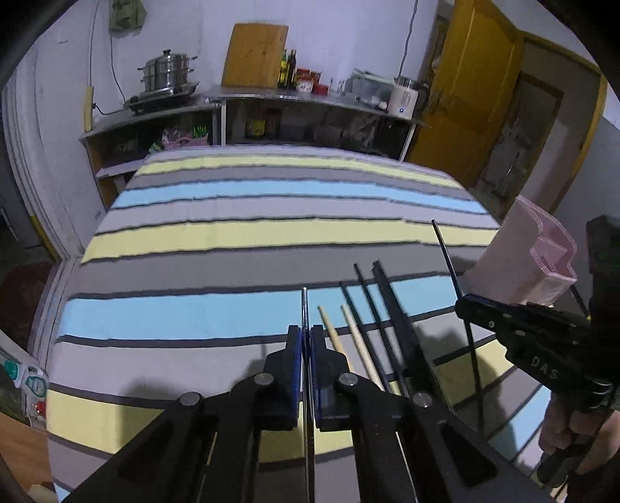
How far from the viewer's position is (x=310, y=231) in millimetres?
285

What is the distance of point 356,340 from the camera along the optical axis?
0.661 ft

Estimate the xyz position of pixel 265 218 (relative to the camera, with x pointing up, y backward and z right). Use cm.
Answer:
(6.5, -28.8, -5.2)

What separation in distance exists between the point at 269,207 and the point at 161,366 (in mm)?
230

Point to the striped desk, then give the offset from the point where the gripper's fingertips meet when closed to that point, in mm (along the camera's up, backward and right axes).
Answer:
(233, 240), offset (68, -125, -83)

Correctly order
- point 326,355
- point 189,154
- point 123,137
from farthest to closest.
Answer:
1. point 123,137
2. point 189,154
3. point 326,355

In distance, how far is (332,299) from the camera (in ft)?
0.745

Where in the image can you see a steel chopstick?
(305, 306)

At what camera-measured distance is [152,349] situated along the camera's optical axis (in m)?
0.162

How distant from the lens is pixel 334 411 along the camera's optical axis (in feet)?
0.226

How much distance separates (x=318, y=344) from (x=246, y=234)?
0.194 metres

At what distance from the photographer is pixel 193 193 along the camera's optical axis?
0.998ft

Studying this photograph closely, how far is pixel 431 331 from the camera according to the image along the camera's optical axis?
0.218 metres

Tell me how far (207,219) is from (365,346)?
23.0cm

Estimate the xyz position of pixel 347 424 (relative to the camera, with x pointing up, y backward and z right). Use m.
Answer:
(-0.052, -0.067, 0.013)

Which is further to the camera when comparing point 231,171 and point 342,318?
point 231,171

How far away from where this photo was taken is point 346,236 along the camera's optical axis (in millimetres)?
290

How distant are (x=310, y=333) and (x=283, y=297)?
4.24 inches

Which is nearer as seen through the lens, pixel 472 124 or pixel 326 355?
pixel 326 355
